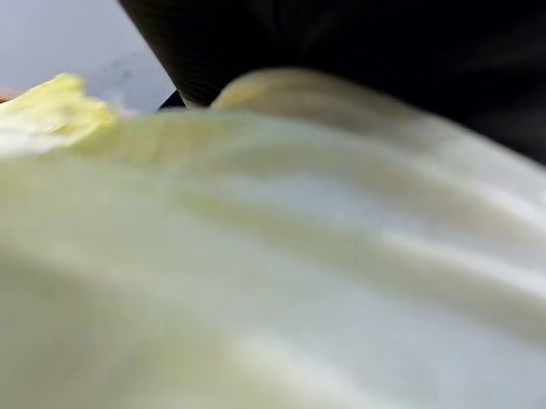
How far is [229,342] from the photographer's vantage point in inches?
2.28

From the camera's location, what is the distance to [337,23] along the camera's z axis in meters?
0.106

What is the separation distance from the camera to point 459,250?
0.074 metres

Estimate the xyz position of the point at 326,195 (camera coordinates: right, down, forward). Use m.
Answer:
(0.015, -0.006, 0.085)

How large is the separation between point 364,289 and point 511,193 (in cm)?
5.9

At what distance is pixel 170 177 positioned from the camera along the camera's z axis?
0.087m

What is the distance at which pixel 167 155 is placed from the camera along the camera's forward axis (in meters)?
0.095

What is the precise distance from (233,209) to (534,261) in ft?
0.286

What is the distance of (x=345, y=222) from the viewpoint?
0.259 ft

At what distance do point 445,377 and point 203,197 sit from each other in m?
0.077

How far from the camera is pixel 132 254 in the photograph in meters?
0.071

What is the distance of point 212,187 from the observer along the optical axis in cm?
8.3

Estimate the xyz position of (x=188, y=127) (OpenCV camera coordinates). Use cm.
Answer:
(-3.5, -3.3, 9.9)

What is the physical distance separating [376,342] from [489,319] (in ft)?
0.102

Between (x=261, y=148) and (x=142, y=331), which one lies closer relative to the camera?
(x=142, y=331)

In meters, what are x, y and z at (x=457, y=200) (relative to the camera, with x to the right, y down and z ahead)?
(0.055, -0.004, 0.081)

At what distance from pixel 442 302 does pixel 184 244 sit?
0.071 meters

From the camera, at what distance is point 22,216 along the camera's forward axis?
0.078 meters

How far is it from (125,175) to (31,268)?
0.119 feet

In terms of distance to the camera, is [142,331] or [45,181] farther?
[45,181]
